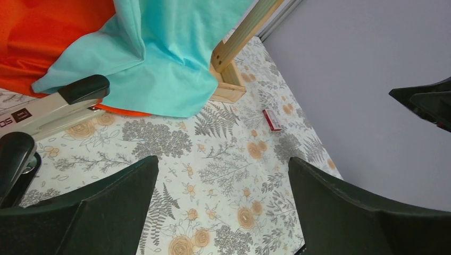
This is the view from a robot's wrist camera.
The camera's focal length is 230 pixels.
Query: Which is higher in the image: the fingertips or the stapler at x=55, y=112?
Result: In the image, the stapler at x=55, y=112 appears higher than the fingertips.
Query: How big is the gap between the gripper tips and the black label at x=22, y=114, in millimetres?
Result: About 266 mm from the black label at x=22, y=114.
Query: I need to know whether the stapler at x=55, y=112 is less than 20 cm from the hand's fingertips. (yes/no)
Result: no
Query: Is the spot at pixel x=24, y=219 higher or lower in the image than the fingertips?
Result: The spot at pixel x=24, y=219 is lower in the image.
